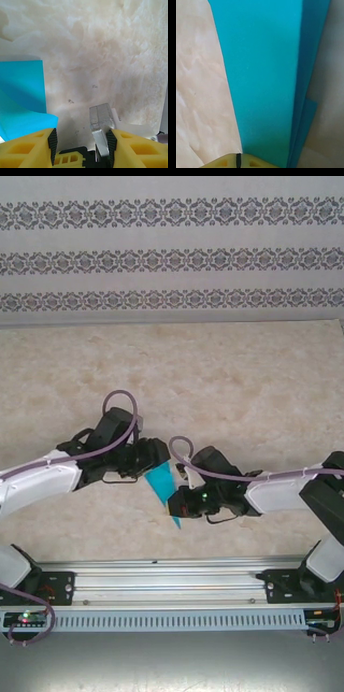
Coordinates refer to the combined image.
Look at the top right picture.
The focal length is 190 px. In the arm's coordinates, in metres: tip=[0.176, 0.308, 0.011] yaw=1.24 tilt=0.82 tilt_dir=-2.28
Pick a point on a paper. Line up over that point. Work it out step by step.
Paper: pixel (268, 60)
Where the gripper would land: (245, 161)
Offset right in the image ≈ 0.016 m
Offset up in the image ≈ 0.050 m
Image right, in the arm's axes = (cos(yaw), sin(yaw)) = (cos(1.24), sin(1.24)) = (0.325, 0.946)
Image up, in the arm's axes = (-sin(yaw), cos(yaw)) = (-0.946, 0.325)
Move = offset right × image right + offset up × image up = 0.016 × (0.325, 0.946) + 0.050 × (-0.946, 0.325) = (-0.042, 0.031) m
Goal = tip + move = (0.176, 0.308) + (-0.042, 0.031) = (0.134, 0.339) m
Distance to move = √((-0.042)² + 0.031²) = 0.052 m
Lined up already (within 0.02 m)? 0.052 ≥ 0.02, so no
